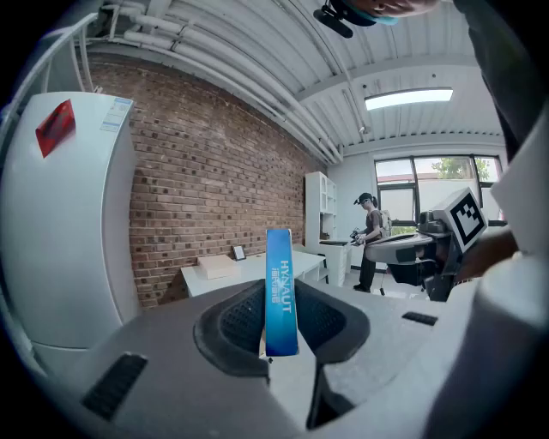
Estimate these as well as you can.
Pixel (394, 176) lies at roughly two hundred thirty centimetres from the camera.
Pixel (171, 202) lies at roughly seventy-eight centimetres from the camera.
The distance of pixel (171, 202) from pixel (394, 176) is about three hundred eighty-eight centimetres.
